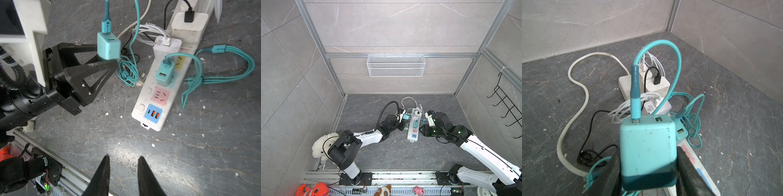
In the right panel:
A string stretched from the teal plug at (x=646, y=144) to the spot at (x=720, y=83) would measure 451 mm.
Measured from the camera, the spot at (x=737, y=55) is 497 mm away.
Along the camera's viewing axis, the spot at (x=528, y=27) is 281 mm out.
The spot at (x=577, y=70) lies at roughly 321 mm from the camera.
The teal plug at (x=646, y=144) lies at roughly 77 mm from the camera.
